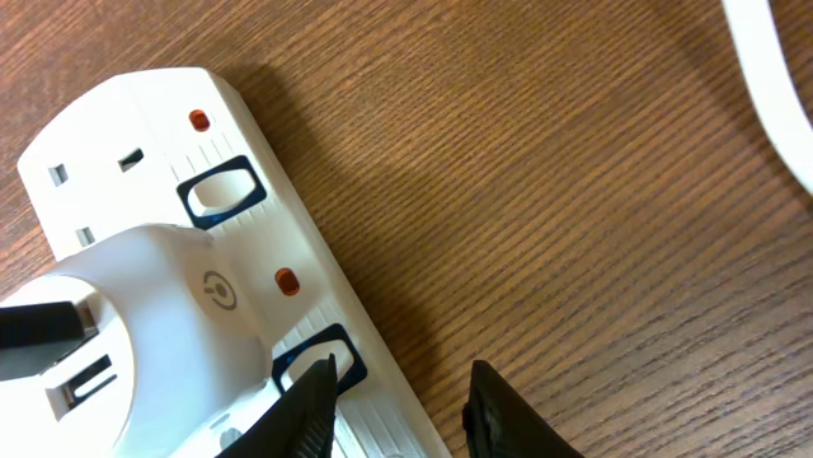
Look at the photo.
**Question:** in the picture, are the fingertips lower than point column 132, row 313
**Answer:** yes

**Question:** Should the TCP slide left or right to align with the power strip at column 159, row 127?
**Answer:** left

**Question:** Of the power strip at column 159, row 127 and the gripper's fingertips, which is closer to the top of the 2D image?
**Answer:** the power strip at column 159, row 127

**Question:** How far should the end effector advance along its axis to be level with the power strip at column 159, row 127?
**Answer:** 4.4 cm

